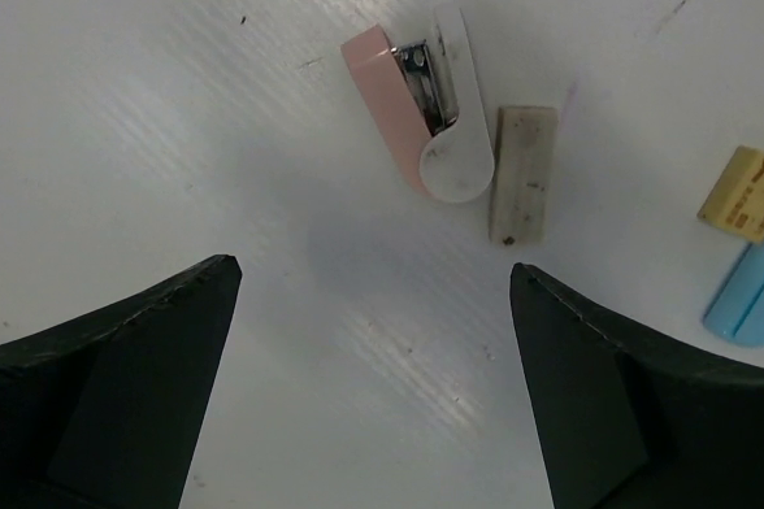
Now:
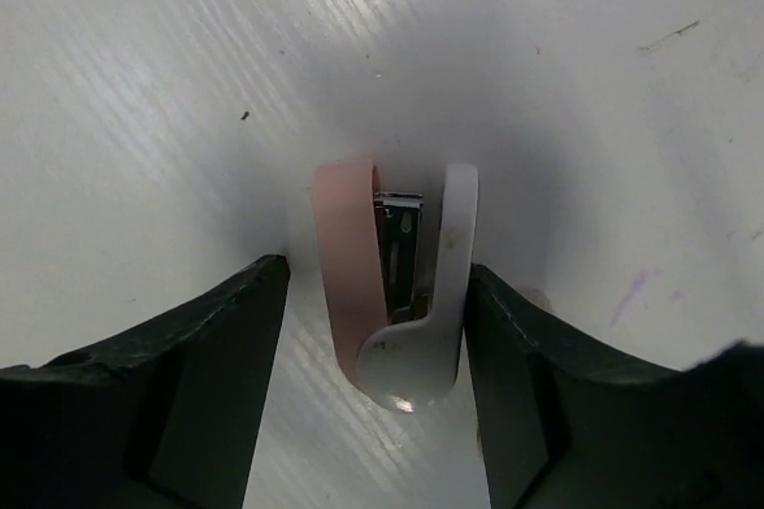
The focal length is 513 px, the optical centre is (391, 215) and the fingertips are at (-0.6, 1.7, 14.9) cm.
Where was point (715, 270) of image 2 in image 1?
[631, 66]
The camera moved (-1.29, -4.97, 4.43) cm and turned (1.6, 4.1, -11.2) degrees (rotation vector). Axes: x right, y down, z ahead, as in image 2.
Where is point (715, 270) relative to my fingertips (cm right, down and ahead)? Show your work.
Match in image 1: (631, 66)
Lens distortion: small
Without the rotation = (631, 66) rotated by (-1.6, -4.1, 11.2) degrees = (608, 130)
Disparity in y = 130 - 270 = -140 px
Pixels from centre = 130 - 215 = -85 px
Depth = (focal length × move down - pixels from centre × move ahead) / disparity = (513 × (-4.97) - (-85) × 4.43) / (-140) = (-2549.61 - (-376.55)) / (-140) = -2173.06 / (-140) = 15.5 cm
Right of the camera = (x - centre x) × depth / focal length = (715 - 391) × 15.5 / 513 = 9.8 cm
Down from the camera = (y - centre y) × depth / focal length = (270 - 215) × 15.5 / 513 = 1.7 cm
Offset = (right, down, depth) - fingertips = (9.8, 1.7, 15.5) - (-0.6, 1.7, 14.9) = (10.4, 0.0, 0.6) cm
Is that point where the fingertips would close? no
